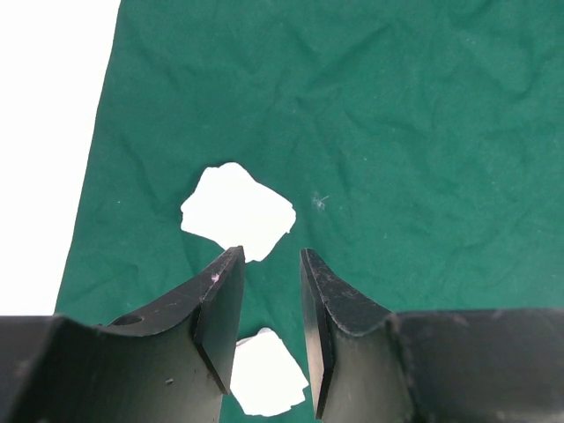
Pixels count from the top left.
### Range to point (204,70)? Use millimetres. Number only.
216

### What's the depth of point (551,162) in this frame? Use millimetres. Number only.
291

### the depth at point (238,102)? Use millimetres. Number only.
226

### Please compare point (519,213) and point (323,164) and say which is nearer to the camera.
point (323,164)

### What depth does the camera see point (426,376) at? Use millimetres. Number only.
30

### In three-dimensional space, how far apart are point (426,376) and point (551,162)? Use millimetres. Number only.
344

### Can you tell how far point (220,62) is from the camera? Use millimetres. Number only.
217

